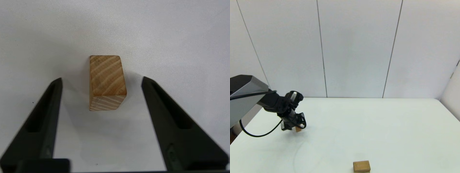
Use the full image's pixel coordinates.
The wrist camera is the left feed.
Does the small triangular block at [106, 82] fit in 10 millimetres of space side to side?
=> No
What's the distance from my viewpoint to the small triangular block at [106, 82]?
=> Roughly 11.7 centimetres
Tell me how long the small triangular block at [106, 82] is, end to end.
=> Roughly 4.6 centimetres
